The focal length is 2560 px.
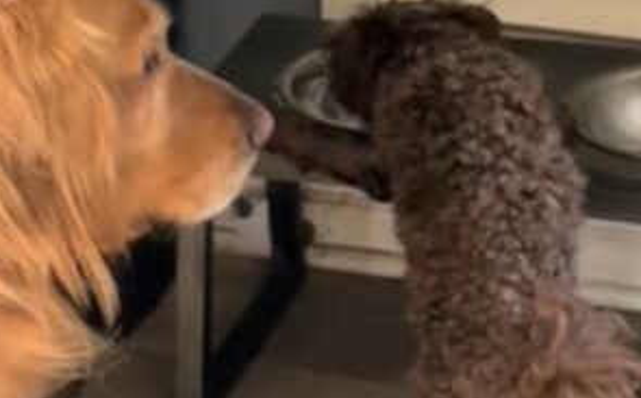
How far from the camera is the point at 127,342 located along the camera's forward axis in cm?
313

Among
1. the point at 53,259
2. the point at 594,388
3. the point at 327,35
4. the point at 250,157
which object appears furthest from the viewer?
the point at 327,35

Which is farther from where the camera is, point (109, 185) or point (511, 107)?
point (511, 107)

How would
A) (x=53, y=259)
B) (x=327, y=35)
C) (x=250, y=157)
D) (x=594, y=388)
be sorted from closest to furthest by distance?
(x=53, y=259)
(x=250, y=157)
(x=594, y=388)
(x=327, y=35)

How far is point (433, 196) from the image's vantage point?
2498mm

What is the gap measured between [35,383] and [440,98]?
91 centimetres

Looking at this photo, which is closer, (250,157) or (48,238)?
(48,238)

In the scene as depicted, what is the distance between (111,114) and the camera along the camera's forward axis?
168cm

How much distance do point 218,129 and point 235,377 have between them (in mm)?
1174

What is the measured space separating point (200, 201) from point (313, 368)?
47.1 inches

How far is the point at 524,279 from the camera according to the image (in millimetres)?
2428

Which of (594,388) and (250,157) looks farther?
(594,388)

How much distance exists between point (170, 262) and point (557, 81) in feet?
2.04

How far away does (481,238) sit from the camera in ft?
8.01

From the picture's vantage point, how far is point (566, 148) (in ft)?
8.51

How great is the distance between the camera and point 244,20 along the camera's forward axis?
10.6 ft

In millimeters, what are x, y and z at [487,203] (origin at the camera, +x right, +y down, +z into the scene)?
(160, 4, 2460)

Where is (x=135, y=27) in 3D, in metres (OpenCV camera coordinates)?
(-0.12, -0.11, 1.71)

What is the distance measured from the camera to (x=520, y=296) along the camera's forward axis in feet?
7.91

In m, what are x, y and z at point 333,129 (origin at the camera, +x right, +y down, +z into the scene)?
(0.01, -0.07, 2.74)

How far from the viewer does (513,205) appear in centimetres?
246

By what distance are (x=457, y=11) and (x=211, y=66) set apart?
2.10ft

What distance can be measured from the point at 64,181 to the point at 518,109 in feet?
3.15
